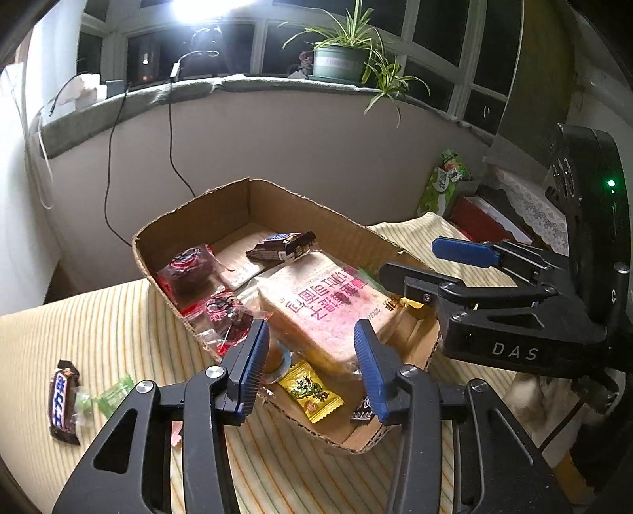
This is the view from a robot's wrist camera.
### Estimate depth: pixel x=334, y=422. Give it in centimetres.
15.5 centimeters.

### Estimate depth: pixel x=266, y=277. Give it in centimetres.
21.1 centimeters.

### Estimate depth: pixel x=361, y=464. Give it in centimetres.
13.2 centimeters.

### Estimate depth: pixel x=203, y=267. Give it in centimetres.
21.3 centimeters.

